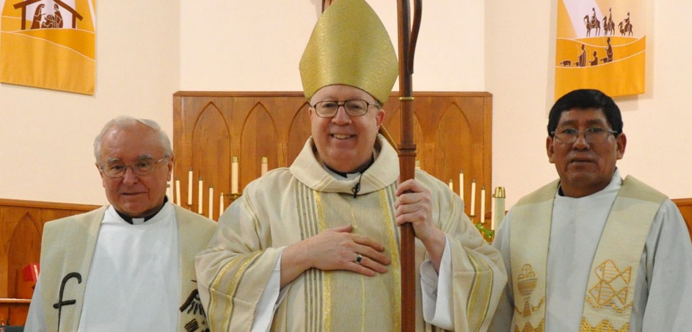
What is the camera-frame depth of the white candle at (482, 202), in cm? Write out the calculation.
Edge pixels: (483, 187), (482, 223)
True span across the view ~ 29.9 cm
Span in pixels = sqrt((483 - 482)**2 + (223 - 187)**2) = 36 px
Focal length ~ 930 px
Depth = focal length * true span / span in pixels = 930 * 29.9 / 36 = 772.4 cm
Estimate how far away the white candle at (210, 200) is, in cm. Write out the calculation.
Edge pixels: (211, 186), (210, 218)
True span across the view ~ 26.3 cm
Span in pixels = sqrt((211 - 210)**2 + (218 - 186)**2) = 32 px
Depth = focal length * true span / span in pixels = 930 * 26.3 / 32 = 764.3 cm
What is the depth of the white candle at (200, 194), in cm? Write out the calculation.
Edge pixels: (200, 178), (200, 213)
True span across the view ~ 29.7 cm
Span in pixels = 213 - 178 = 35 px
Depth = focal length * true span / span in pixels = 930 * 29.7 / 35 = 789.2 cm
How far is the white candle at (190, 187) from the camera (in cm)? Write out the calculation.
Edge pixels: (190, 168), (190, 206)
True span across the view ~ 36.3 cm
Span in pixels = 206 - 168 = 38 px
Depth = focal length * true span / span in pixels = 930 * 36.3 / 38 = 888.4 cm
